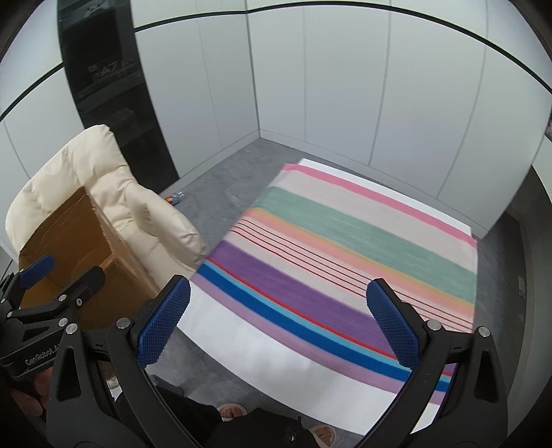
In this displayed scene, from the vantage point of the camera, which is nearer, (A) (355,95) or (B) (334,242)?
(B) (334,242)

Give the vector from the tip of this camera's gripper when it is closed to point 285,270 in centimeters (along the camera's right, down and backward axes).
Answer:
(1.5, 6.1, -25.2)

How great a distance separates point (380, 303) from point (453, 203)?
1274 millimetres

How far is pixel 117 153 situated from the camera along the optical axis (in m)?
0.480

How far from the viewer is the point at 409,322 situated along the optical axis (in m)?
0.064

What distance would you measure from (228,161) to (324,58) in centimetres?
93.6

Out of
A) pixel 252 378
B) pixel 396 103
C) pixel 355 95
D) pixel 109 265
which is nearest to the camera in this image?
pixel 109 265

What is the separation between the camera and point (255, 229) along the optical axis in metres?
0.447

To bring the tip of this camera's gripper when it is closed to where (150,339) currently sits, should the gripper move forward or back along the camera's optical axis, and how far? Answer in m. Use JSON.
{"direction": "back", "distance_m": 0.067}

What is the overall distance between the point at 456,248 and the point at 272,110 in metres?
1.396

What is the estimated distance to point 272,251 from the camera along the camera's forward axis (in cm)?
41.0

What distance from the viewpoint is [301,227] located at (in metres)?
0.444

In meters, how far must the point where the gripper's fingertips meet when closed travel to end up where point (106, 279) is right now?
0.245

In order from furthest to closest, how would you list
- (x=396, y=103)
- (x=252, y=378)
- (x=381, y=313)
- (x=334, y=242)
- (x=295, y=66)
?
(x=295, y=66) > (x=396, y=103) > (x=334, y=242) > (x=252, y=378) > (x=381, y=313)

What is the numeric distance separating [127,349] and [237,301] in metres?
0.314

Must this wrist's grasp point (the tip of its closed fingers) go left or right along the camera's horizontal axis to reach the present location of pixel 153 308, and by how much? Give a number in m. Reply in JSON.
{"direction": "left", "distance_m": 0.054}

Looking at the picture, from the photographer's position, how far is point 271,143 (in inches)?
61.55

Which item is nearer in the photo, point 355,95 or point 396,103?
point 396,103

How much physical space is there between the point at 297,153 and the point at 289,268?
3.956ft

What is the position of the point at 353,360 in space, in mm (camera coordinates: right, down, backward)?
(120, 225, -262)

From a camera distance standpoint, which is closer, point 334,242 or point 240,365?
point 240,365

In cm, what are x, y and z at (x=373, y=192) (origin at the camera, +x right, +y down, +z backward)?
(24.7, -6.4, -50.1)

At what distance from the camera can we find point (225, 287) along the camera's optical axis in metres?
0.363

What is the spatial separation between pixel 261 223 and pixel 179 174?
3.239 ft

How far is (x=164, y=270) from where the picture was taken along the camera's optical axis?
1.444 ft

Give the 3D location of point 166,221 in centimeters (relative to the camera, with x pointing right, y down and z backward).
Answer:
(-22.6, 0.9, -39.3)

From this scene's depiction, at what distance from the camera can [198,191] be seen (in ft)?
4.100
